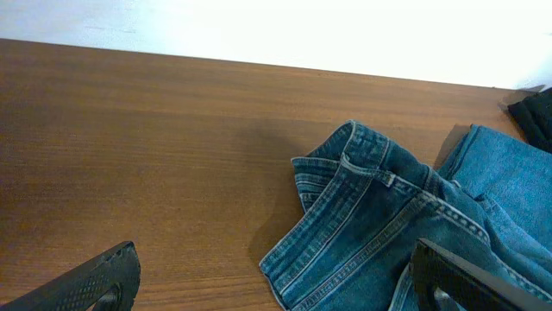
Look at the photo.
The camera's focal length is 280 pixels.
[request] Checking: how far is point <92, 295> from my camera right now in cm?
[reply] 7.2 cm
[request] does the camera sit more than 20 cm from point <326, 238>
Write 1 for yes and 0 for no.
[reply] 1
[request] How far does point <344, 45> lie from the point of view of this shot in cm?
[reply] 53.1 cm
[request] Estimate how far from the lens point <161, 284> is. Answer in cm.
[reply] 28.9 cm
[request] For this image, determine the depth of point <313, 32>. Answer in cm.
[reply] 50.6 cm
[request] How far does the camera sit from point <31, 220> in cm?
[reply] 30.4 cm
